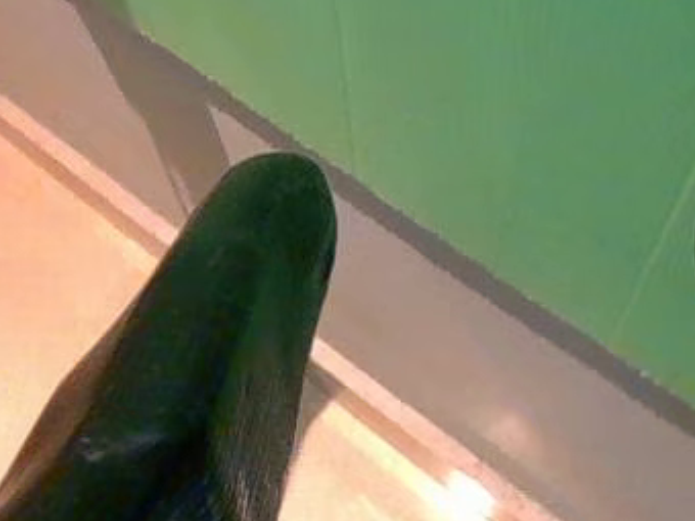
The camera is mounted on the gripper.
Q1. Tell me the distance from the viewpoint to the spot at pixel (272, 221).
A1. 8.5 centimeters

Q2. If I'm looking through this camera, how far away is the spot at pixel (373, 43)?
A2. 24.2 centimeters

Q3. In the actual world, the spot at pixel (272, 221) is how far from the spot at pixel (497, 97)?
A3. 14.5 centimeters

